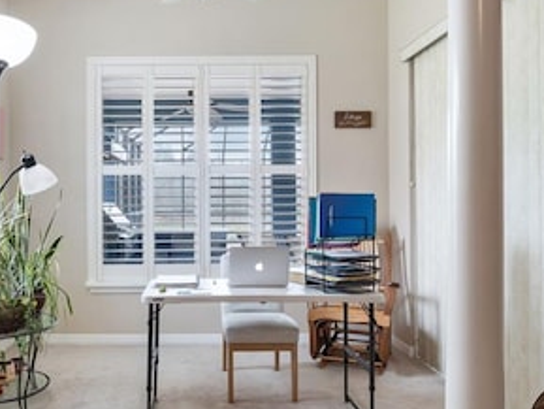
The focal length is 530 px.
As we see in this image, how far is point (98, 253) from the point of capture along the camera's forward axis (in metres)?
4.24

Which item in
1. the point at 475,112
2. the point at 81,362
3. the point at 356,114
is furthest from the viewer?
the point at 356,114

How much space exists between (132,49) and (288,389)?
9.49ft

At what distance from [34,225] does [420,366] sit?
3.17 meters

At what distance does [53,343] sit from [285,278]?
2.27 m

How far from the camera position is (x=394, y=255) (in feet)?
14.8

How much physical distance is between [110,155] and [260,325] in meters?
2.05

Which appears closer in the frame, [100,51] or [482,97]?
[482,97]

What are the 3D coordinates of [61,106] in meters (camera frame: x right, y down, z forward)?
(-1.76, -0.81, 4.17)

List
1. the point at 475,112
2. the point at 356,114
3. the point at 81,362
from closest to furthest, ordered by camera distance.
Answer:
the point at 475,112 < the point at 81,362 < the point at 356,114

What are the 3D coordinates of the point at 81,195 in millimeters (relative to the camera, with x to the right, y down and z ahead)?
(-1594, -80, 4215)

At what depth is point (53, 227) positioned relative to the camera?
4160 mm

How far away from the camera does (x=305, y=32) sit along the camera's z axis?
4.51 metres

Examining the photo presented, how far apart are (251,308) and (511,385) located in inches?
70.7

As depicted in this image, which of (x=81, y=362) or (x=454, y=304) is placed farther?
(x=81, y=362)

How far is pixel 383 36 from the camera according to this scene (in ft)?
15.2

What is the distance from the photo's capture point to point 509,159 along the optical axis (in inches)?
118

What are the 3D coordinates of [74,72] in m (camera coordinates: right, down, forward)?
(-1.65, -1.09, 4.19)

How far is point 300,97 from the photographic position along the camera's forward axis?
454 centimetres

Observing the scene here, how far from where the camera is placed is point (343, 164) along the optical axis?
15.1ft

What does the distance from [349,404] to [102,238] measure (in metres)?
2.30

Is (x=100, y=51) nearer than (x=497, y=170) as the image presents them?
No

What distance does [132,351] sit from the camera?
4104mm
